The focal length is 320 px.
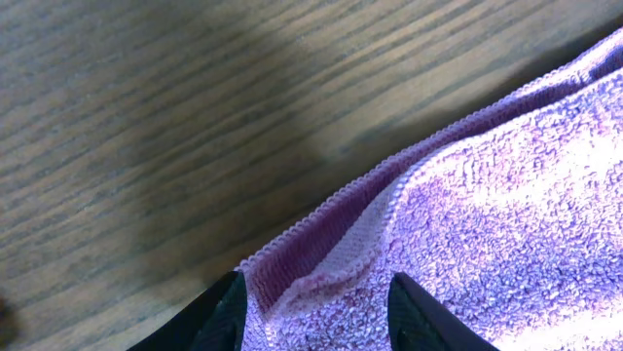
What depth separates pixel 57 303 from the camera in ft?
0.363

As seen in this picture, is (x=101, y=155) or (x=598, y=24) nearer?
(x=101, y=155)

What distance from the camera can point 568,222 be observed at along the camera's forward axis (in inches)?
4.82

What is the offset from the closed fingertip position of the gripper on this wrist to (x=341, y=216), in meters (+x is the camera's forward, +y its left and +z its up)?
(0.023, -0.011, 0.018)

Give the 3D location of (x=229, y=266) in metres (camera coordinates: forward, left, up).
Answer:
(0.117, 0.031, -0.034)

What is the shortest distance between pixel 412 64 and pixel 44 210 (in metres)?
0.145

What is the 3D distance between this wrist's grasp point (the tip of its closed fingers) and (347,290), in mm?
21

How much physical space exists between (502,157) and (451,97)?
3.0 cm

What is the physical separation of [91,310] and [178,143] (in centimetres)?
6.7

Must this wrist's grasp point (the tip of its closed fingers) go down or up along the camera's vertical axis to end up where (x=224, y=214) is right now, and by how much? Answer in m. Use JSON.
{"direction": "up", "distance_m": 0.019}

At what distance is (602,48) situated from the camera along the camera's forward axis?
0.404ft

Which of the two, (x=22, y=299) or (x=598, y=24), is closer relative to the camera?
(x=22, y=299)

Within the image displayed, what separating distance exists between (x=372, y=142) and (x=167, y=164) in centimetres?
7.6

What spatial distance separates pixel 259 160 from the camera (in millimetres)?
118

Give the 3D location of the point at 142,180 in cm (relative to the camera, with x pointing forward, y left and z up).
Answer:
(11.3, 6.2, -0.2)

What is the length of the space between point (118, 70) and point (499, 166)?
0.142 meters

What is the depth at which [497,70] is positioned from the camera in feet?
0.419

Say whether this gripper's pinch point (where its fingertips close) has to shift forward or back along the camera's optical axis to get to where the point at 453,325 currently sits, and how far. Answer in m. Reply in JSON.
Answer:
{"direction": "back", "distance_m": 0.033}

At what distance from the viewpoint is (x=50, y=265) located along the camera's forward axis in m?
0.110

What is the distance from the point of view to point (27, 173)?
0.358ft

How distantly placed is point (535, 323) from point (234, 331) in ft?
0.368

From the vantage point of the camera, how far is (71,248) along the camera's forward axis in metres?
0.111

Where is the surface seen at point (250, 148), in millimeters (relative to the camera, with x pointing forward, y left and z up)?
(117, 23, 10)

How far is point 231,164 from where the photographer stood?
0.117 m
